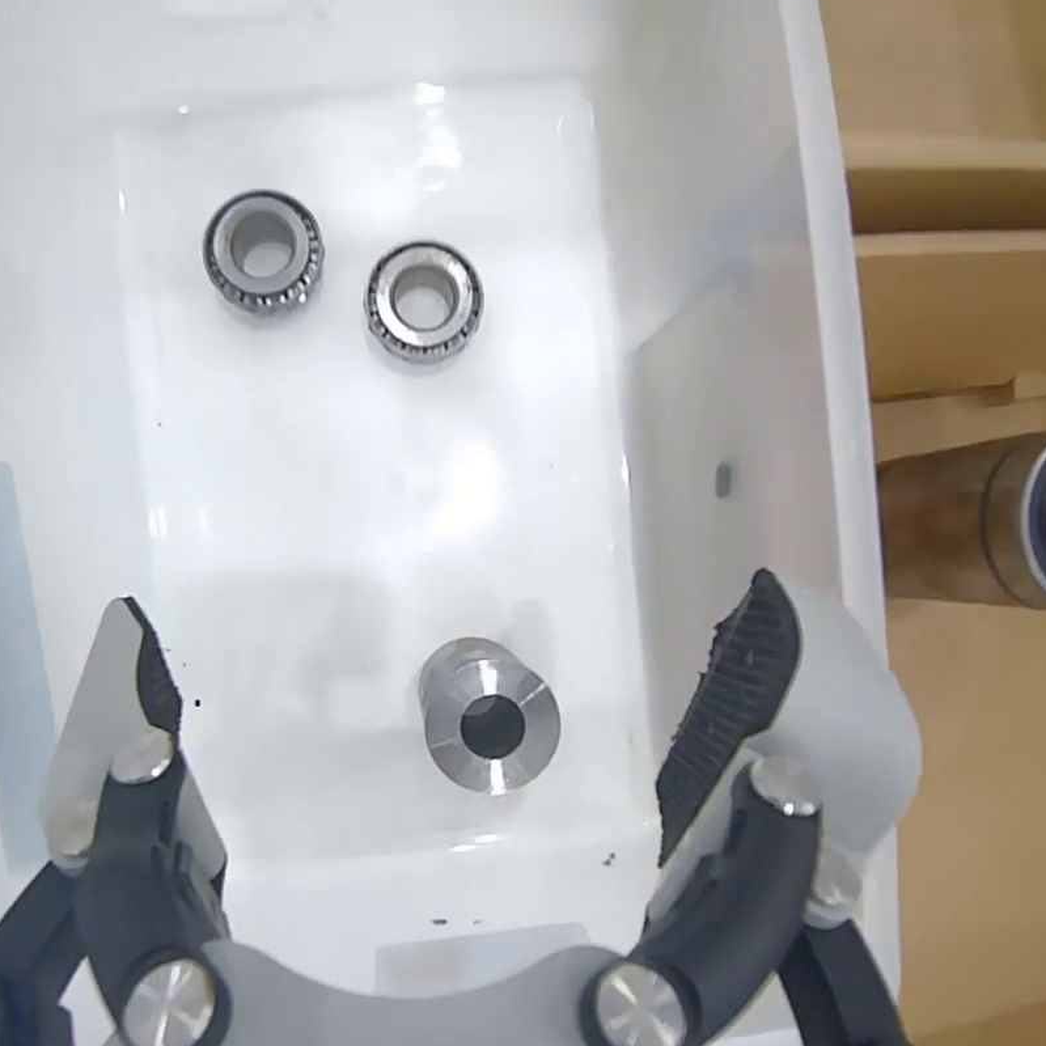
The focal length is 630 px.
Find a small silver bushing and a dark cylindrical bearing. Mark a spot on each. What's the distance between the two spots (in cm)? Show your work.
Small silver bushing: at (491, 715), depth ~ 17.1 cm
Dark cylindrical bearing: at (265, 249), depth ~ 20.4 cm
Gap across the image ~ 16.3 cm
Depth gap = 20.4 - 17.1 = 3.3 cm
Distance = sqrt(gap across the image**2 + depth gap**2) = sqrt(16.3**2 + 3.3**2) = 16.6 cm
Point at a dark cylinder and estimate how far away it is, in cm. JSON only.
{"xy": [974, 542], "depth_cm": 16.6}
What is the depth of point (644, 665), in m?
0.223
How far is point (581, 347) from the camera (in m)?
0.217
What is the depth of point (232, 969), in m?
0.061
